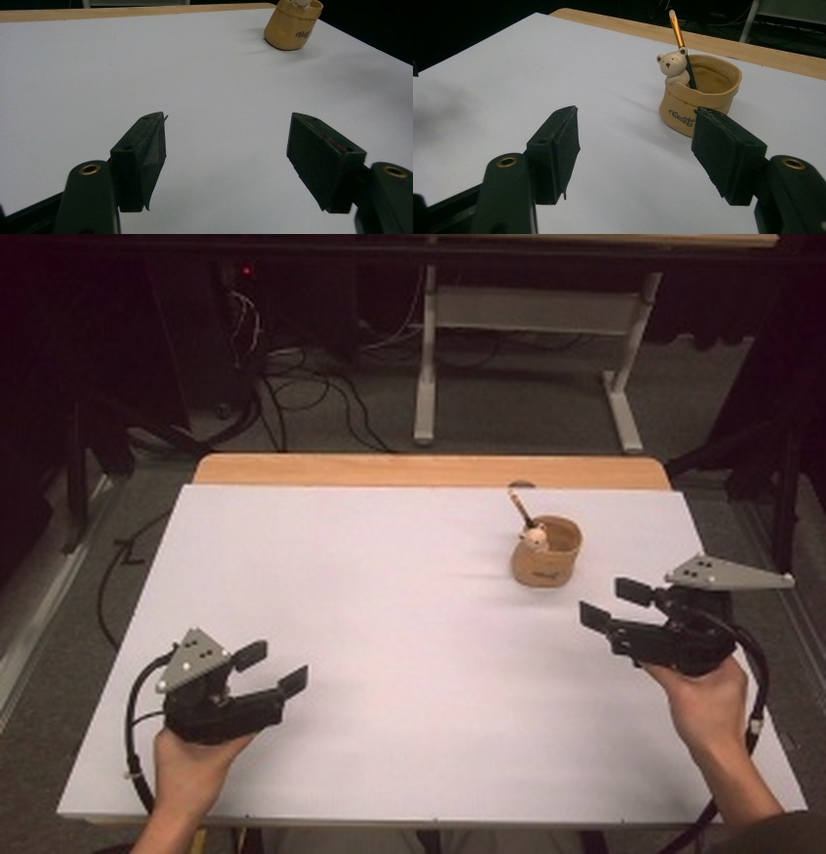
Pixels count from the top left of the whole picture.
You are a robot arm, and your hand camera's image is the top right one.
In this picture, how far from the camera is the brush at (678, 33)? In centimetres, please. Approx. 24.5 cm.
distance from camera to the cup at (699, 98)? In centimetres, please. Approx. 21.5 cm.
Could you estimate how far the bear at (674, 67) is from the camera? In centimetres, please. Approx. 21.6 cm.
